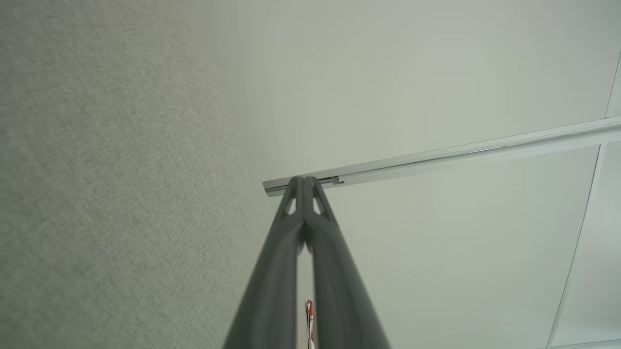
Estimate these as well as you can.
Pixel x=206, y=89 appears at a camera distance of 12 in.
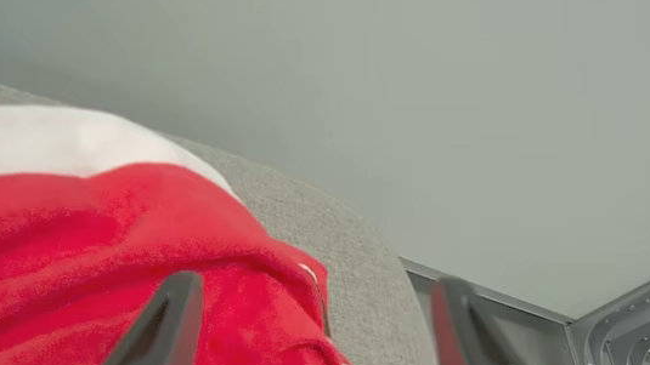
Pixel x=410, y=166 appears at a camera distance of 25 in.
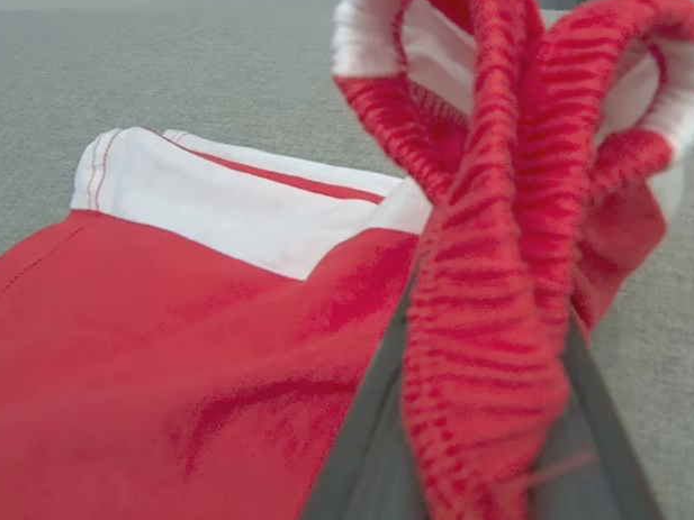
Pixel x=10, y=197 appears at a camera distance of 12 in.
